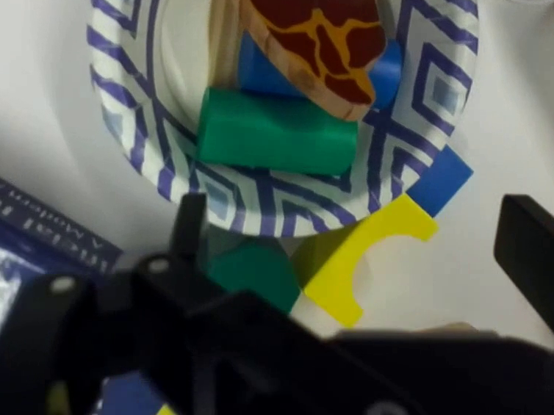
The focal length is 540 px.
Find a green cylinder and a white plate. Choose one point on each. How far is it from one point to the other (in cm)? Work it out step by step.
Green cylinder: pixel (278, 132), depth ≈ 21.6 cm
White plate: pixel (120, 34), depth ≈ 19.8 cm
Difference in the image plane ≈ 6.9 cm
Depth difference = 21.6 − 19.8 = 1.8 cm
Distance = √(difference in the image plane² + depth difference²) = √(6.9² + 1.8²) = 7.1 cm
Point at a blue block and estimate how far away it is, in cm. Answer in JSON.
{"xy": [261, 72], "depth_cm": 21.4}
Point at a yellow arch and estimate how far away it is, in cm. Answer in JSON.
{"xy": [358, 250], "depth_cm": 23.5}
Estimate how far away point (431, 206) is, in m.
0.251
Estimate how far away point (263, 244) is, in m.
0.232
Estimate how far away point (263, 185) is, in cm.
23.5
